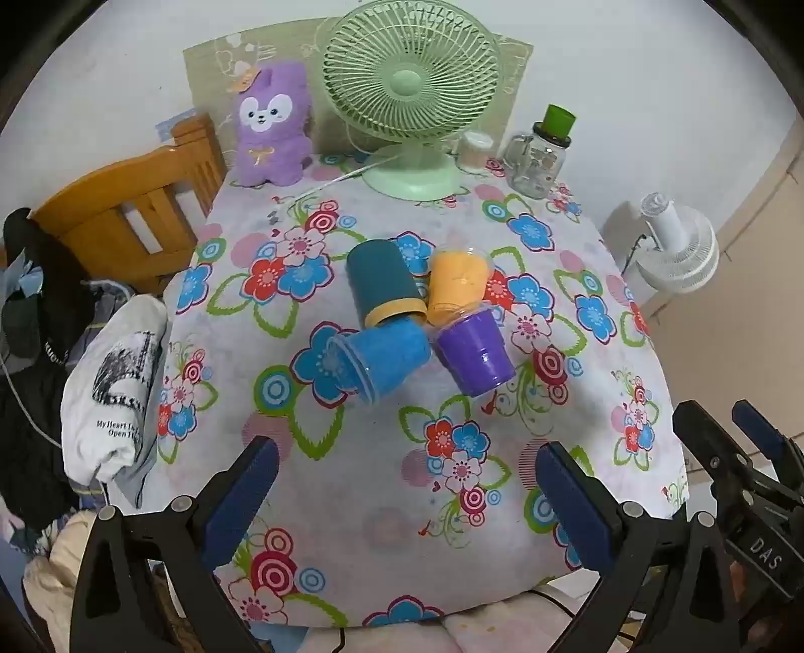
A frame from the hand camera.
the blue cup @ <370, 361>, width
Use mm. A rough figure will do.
~60 mm.
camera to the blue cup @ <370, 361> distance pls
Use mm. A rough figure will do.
~261 mm.
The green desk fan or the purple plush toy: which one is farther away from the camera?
The purple plush toy.
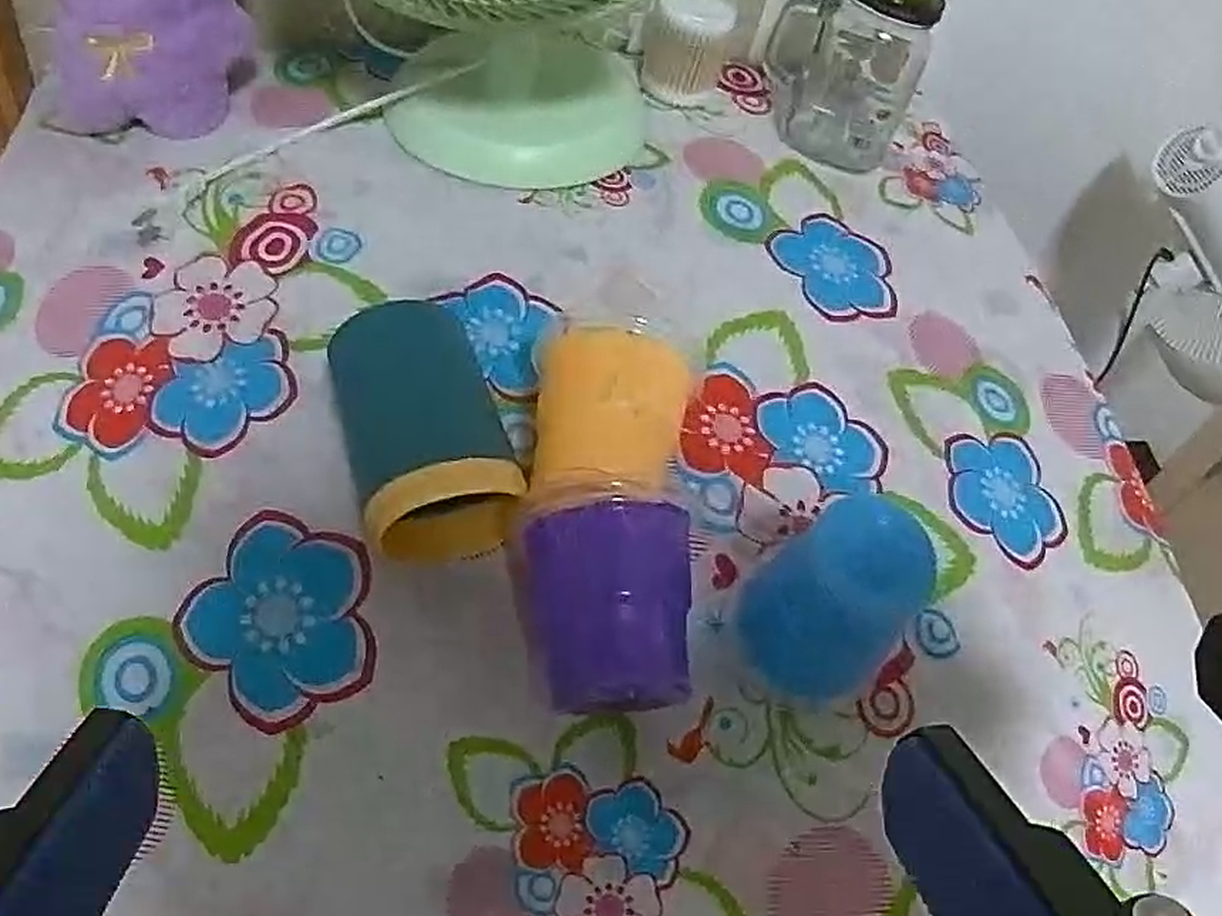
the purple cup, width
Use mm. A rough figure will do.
~66 mm.
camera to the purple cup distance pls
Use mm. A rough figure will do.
~311 mm.
